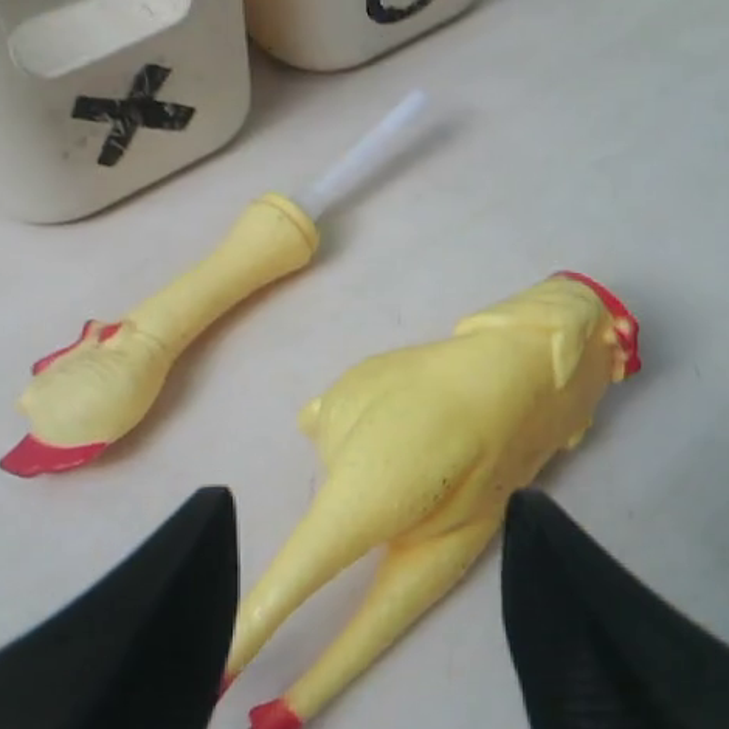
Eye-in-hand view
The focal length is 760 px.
<question>Tell me the gap between the fingertips and the chicken at x=431, y=430. I need it in mm. No need to be exact.</question>
<answer>119 mm</answer>
